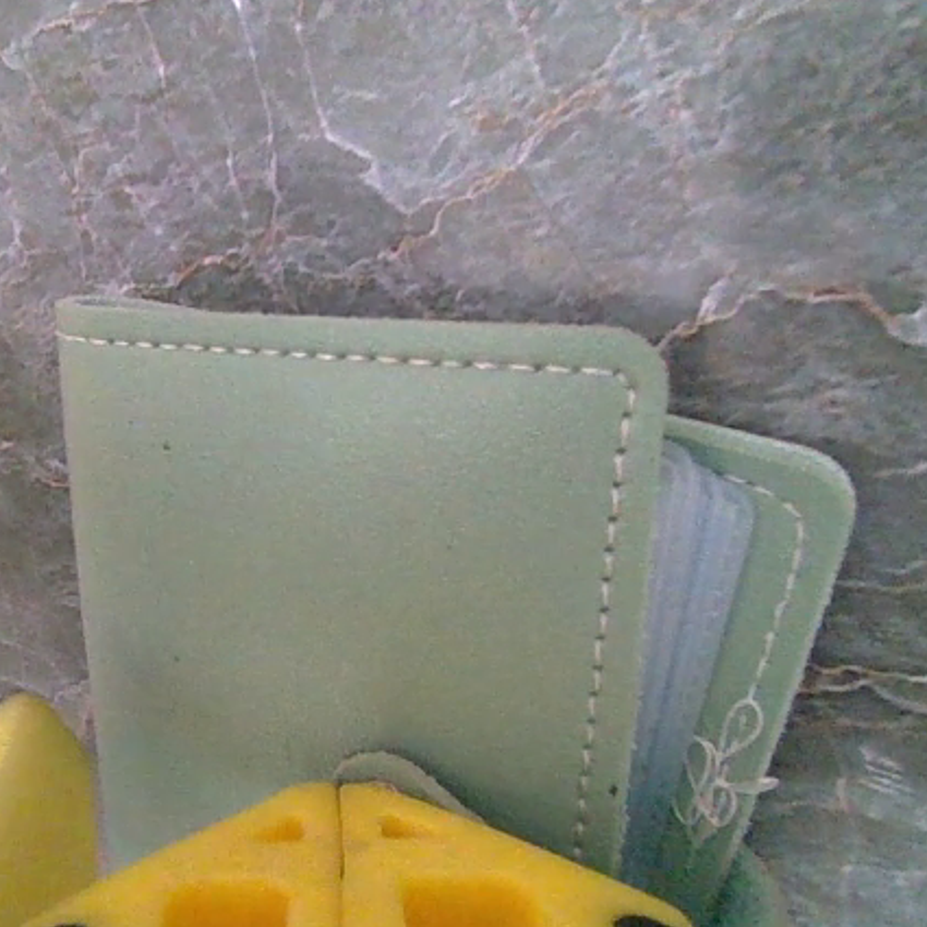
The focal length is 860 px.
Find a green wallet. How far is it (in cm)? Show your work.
Position in the image: (365, 535)
Endpoints: (79, 568), (811, 641)
Apparent size = sqrt((811 - 79)**2 + (641 - 568)**2) = 736 px
Actual size ~ 7.5 cm
Distance = focal length * actual size / apparent size = 860 * 7.5 / 736 = 8.8 cm
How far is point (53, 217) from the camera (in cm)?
10.9
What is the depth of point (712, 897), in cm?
8.3
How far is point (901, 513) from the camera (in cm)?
7.2
